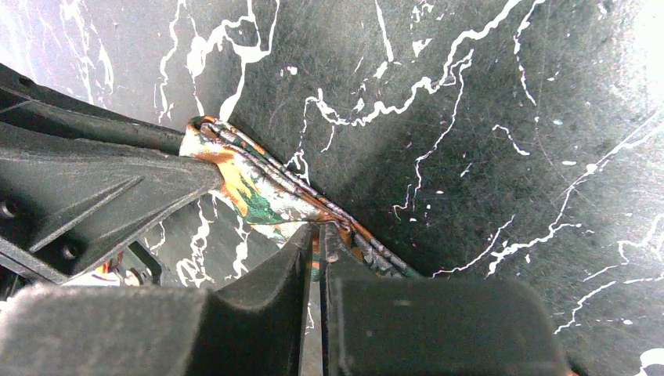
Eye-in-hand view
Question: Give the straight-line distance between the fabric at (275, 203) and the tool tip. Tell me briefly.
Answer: Something like 0.023 metres.

